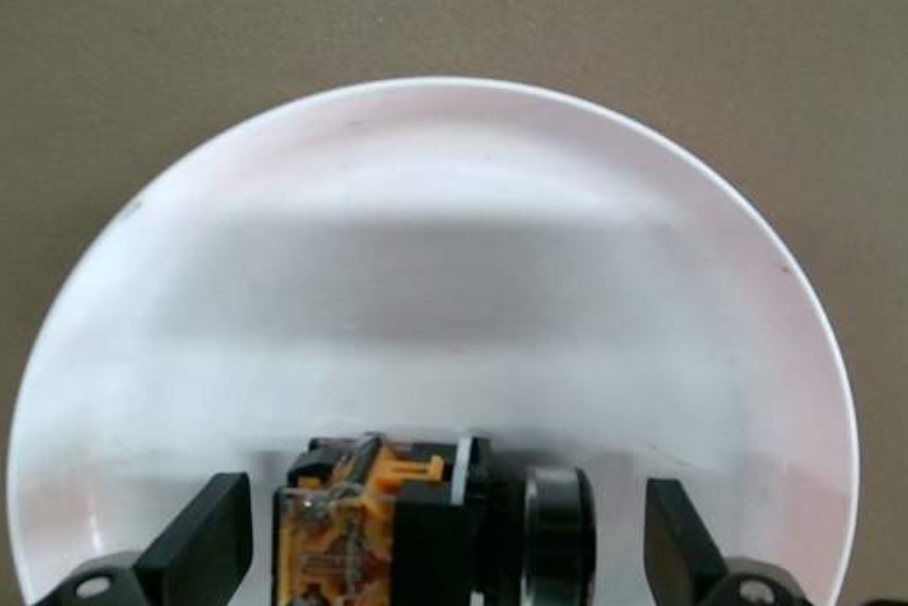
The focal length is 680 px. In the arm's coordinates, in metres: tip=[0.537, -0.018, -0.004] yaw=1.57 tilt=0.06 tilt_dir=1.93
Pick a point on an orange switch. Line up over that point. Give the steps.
Orange switch: at (433, 533)
Where the gripper would land: (453, 495)
Gap right in the picture: about -0.004 m
Gap up in the picture: about 0.005 m, ignoring height (the point only appears below the landing spot because of the viewpoint)
Picture right, in the arm's axes = (cos(yaw), sin(yaw)) = (cos(1.57), sin(1.57)) = (0.001, 1.000)
Picture up, in the arm's axes = (-sin(yaw), cos(yaw)) = (-1.000, 0.001)
Move = gap right * picture right + gap up * picture up = -0.004 * (0.001, 1.000) + 0.005 * (-1.000, 0.001) = (-0.005, -0.004) m
New position = tip + move = (0.537, -0.018) + (-0.005, -0.004) = (0.532, -0.022) m
Length of the move = sqrt((-0.005)^2 + (-0.004)^2) = 0.006 m
Lined up before moving (within 0.02 m)? 0.006 < 0.02, so yes
